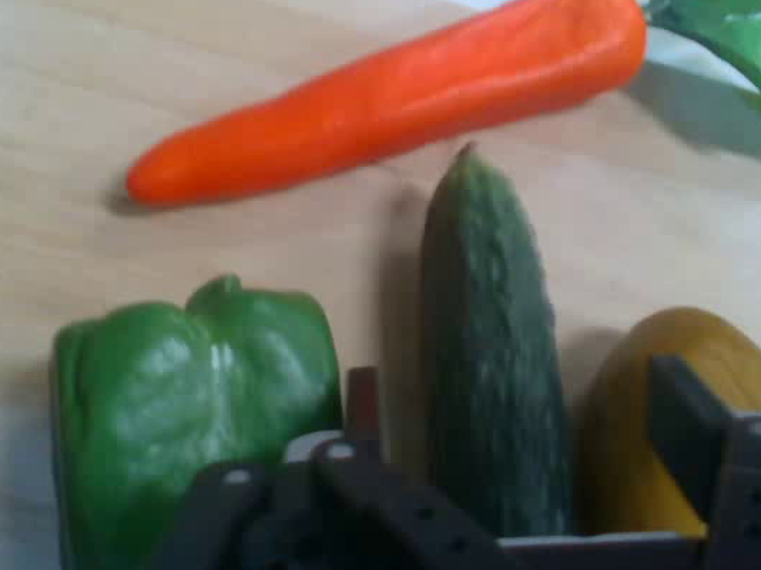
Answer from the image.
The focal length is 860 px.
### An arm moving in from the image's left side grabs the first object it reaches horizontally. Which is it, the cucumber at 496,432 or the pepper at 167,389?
the pepper

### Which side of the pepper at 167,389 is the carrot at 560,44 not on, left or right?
left

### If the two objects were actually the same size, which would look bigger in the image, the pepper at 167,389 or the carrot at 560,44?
the pepper

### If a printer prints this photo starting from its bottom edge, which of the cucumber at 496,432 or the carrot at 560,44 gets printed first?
the cucumber

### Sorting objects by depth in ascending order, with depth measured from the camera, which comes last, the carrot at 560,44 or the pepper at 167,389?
the carrot

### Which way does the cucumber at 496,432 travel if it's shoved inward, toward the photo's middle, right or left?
left

